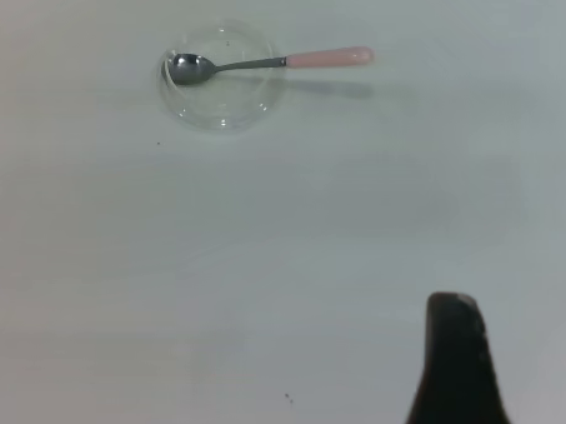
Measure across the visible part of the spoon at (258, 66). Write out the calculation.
Actual span ≈ 14.1 cm
Edge pixels: (168, 70), (371, 62)
Apparent span = √((371 − 168)² + (70 − 62)²) = 203 px
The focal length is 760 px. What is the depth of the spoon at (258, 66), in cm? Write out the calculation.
Distance from the camera = focal length × actual span ÷ apparent span = 760 × 14.1 ÷ 203 = 52.8 cm
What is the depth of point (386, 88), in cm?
53.3
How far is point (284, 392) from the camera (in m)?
0.435
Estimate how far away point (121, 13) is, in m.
0.553
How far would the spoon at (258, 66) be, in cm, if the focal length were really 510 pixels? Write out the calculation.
Distance from the camera = focal length × actual span ÷ apparent span = 510 × 14.1 ÷ 203 = 35.4 cm
